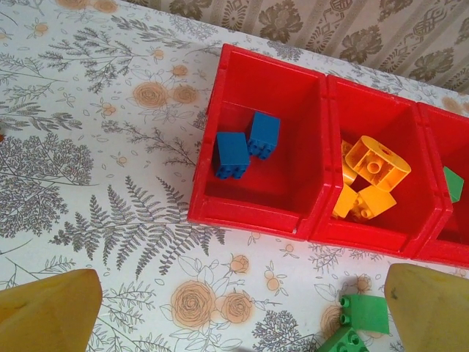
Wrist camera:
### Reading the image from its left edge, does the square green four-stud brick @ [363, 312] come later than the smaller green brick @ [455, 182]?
No.

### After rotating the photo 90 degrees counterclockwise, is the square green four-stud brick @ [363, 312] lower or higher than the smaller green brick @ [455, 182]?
Lower.

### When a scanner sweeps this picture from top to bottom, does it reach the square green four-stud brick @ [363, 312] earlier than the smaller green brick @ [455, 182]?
No.

